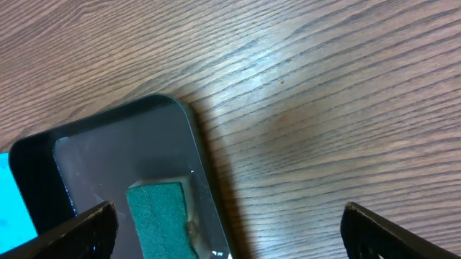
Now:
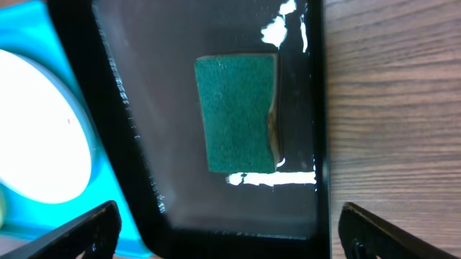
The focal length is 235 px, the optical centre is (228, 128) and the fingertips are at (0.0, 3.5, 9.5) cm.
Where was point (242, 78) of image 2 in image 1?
[162, 200]
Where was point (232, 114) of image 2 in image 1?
[161, 227]
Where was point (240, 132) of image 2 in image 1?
[169, 240]
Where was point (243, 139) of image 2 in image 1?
[172, 245]
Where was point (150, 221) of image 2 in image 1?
out of view
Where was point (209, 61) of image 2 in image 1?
[136, 190]
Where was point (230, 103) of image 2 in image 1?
[157, 218]
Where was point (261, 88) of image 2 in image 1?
[175, 205]
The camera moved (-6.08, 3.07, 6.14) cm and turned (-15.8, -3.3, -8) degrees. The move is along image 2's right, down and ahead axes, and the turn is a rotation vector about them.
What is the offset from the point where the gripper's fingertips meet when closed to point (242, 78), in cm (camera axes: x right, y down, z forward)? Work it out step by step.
Match in image 1: (162, 200)
Lens distortion: small
Corrected for the turn = (162, 200) rotated by (15.8, 3.3, 8) degrees = (174, 124)
Parallax in x = 174 - 242 = -68 px
Pixels from centre = 174 - 228 = -54 px
Depth = (focal length * move right - pixels from centre * move ahead) / parallax = (235 * (-6.08) - (-54) * 6.14) / (-68) = (-1428.8 - (-331.56)) / (-68) = -1097.24 / (-68) = 16.1 cm
Right of the camera = (x - centre x) * depth / focal length = (242 - 228) * 16.1 / 235 = 1.0 cm
Down from the camera = (y - centre y) * depth / focal length = (78 - 128) * 16.1 / 235 = -3.4 cm
From the fingertips = (right, down, depth) - fingertips = (1.0, -3.4, 16.1) - (0.0, 3.5, 9.5) = (1.0, -6.9, 6.6) cm
If I closed now, would that point be between the fingertips? no
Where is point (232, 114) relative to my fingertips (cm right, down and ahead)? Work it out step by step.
Match in image 1: (161, 227)
Lens distortion: small
Corrected for the turn = (161, 227) rotated by (15.8, 3.3, 8) degrees = (172, 148)
Parallax in x = 172 - 232 = -60 px
Pixels from centre = 172 - 228 = -56 px
Depth = (focal length * move right - pixels from centre * move ahead) / parallax = (235 * (-6.08) - (-56) * 6.14) / (-60) = (-1428.8 - (-343.84)) / (-60) = -1084.96 / (-60) = 18.1 cm
Right of the camera = (x - centre x) * depth / focal length = (232 - 228) * 18.1 / 235 = 0.3 cm
Down from the camera = (y - centre y) * depth / focal length = (114 - 128) * 18.1 / 235 = -1.1 cm
From the fingertips = (right, down, depth) - fingertips = (0.3, -1.1, 18.1) - (0.0, 3.5, 9.5) = (0.3, -4.6, 8.6) cm
If I closed now, would that point be between the fingertips? no
